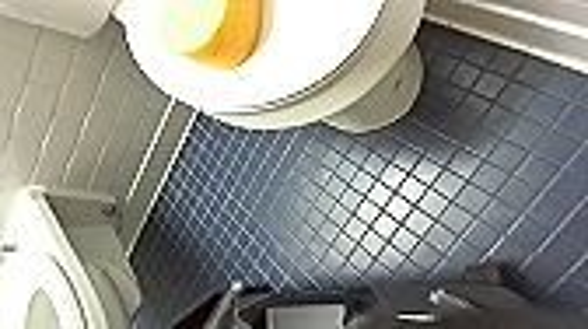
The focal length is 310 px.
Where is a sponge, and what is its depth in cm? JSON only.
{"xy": [208, 26], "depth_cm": 32.9}
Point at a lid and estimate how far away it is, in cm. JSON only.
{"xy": [316, 29], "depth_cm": 33.2}
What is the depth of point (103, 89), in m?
0.89
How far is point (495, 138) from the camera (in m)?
0.60
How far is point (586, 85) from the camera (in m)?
0.53
